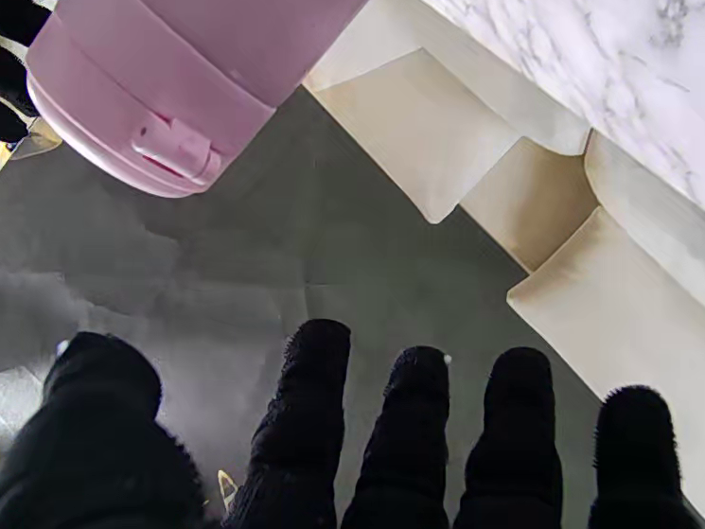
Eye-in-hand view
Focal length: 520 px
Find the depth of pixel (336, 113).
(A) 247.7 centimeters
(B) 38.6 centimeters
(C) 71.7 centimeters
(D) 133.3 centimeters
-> (C) 71.7 centimeters
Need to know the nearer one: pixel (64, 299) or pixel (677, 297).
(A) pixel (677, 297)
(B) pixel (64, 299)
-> (A) pixel (677, 297)
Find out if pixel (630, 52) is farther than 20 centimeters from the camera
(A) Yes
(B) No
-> (A) Yes
